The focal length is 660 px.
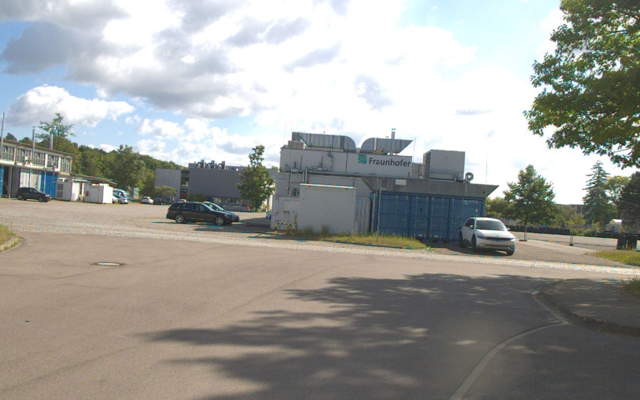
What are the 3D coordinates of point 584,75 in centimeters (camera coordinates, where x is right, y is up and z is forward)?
(728, 326, 1860)

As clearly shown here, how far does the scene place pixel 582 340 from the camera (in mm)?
8650

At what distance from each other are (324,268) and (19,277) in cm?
671

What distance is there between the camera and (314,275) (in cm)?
1368

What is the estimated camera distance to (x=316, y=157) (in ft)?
143

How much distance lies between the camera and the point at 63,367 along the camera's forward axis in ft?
18.2

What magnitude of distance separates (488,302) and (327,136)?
3271cm

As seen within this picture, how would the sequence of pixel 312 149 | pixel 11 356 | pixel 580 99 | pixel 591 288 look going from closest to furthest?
1. pixel 11 356
2. pixel 591 288
3. pixel 580 99
4. pixel 312 149

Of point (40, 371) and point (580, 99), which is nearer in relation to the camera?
point (40, 371)

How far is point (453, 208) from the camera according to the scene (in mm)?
37029

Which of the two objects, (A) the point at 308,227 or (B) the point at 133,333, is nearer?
(B) the point at 133,333

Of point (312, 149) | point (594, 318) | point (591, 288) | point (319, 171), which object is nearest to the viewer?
point (594, 318)

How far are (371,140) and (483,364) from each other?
122 ft

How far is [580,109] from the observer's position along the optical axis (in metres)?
18.0

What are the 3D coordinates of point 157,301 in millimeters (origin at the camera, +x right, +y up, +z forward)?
(-2307, -1364, 9328)

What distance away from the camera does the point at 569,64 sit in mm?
18874

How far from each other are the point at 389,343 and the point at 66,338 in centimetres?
353

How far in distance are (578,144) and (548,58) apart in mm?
2483

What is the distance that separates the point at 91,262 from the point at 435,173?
104 ft

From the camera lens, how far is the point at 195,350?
6.59 metres

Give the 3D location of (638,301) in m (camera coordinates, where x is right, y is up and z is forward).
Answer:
(5.62, -1.72, 11.90)

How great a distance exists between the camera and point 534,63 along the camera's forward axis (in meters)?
19.2
